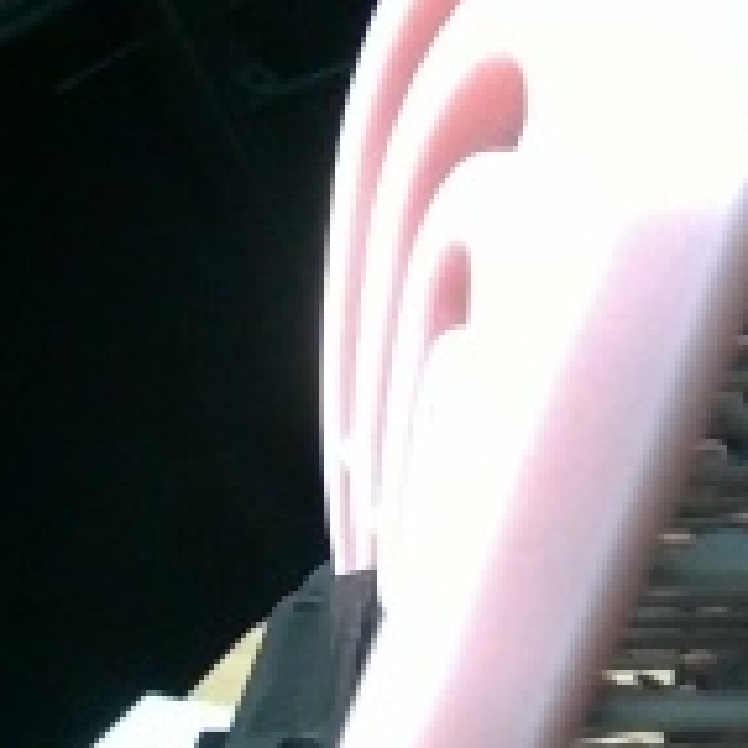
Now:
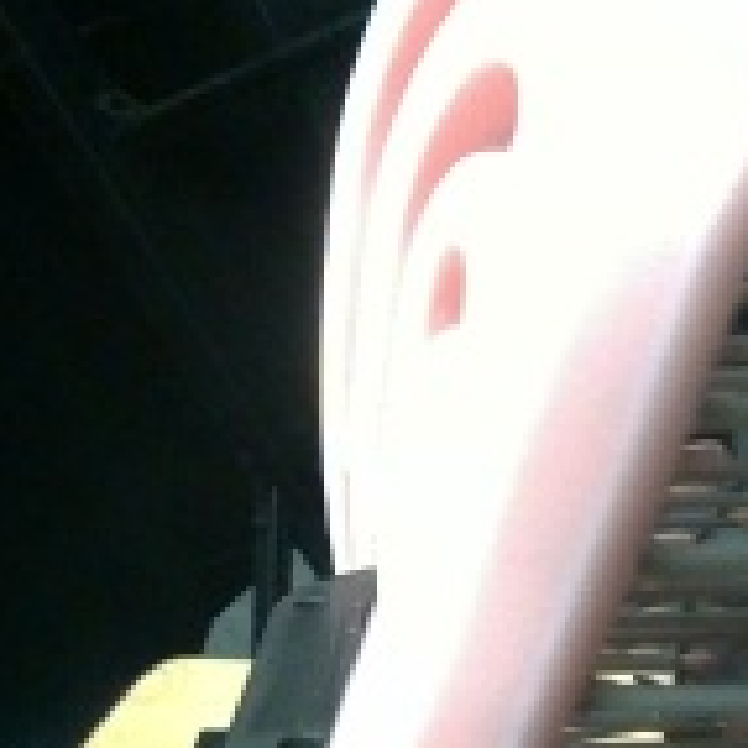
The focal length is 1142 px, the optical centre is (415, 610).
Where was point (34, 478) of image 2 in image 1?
[151, 431]
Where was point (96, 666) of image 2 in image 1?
[194, 625]
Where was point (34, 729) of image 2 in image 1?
[133, 667]
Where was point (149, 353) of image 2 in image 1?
[266, 318]
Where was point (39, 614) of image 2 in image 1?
[146, 560]
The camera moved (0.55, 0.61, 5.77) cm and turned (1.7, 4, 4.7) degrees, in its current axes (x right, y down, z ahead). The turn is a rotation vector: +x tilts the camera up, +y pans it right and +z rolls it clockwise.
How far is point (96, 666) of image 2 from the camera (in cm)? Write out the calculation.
Match in image 1: (194, 625)
Lens distortion: small
Corrected for the turn = (194, 625) rotated by (-1.7, -4, -4.7) degrees = (113, 681)
Disparity in x = 113 - 96 = 17 px
Pixels from centre = 113 - 415 = -302 px
Depth = (focal length * move right - pixels from centre * move ahead) / disparity = (1142 * 0.55 - (-302) * 5.77) / 17 = (628.1 - (-1742.54)) / 17 = 2370.64 / 17 = 139.4 cm
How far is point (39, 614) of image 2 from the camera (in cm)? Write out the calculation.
Match in image 1: (146, 560)
Lens distortion: small
Corrected for the turn = (146, 560) rotated by (-1.7, -4, -4.7) degrees = (59, 619)
Disparity in x = 59 - 39 = 20 px
Pixels from centre = 59 - 415 = -356 px
Depth = (focal length * move right - pixels from centre * move ahead) / disparity = (1142 * 0.55 - (-356) * 5.77) / 20 = (628.1 - (-2054.12)) / 20 = 2682.22 / 20 = 134.1 cm
